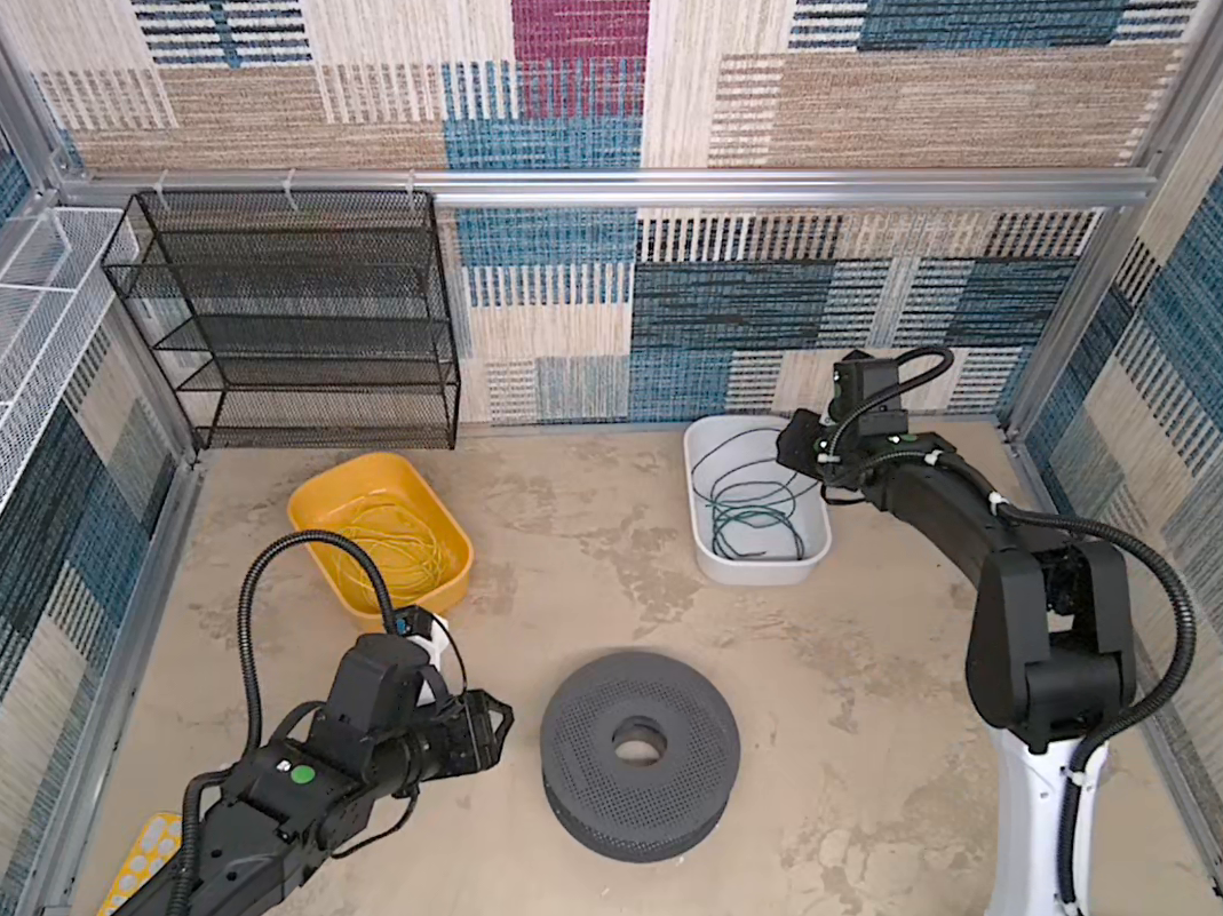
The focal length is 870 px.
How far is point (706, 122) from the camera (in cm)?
94.2
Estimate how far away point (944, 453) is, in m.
0.765
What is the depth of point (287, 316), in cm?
112.1
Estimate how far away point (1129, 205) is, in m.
0.996
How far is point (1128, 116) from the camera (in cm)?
94.8
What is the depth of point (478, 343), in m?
1.170
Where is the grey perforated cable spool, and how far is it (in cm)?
(624, 811), 81.3 cm
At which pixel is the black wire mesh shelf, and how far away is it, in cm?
(277, 320), 112.6 cm
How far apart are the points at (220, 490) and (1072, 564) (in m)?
1.011
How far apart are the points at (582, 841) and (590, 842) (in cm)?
0.8
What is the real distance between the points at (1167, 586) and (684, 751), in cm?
45.9
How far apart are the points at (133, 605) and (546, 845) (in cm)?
62.1
